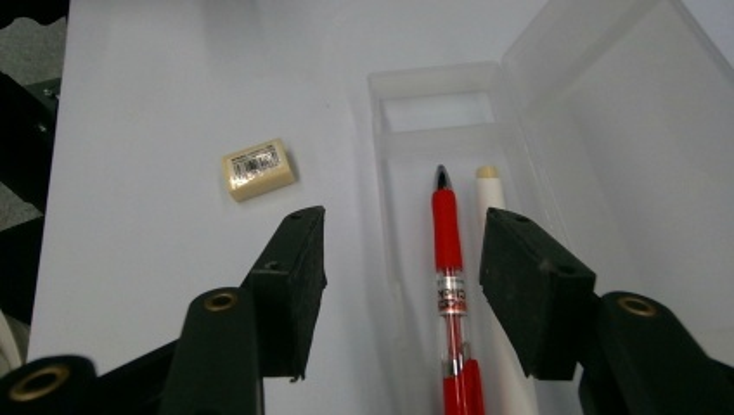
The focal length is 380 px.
width of the small cream eraser @ (255, 168)? Reply in plain English.
=> roughly 0.032 m
For the red pen and the small cream eraser @ (255, 168), whose distance to the camera is larger? Reply in plain English.
=> Probably the small cream eraser.
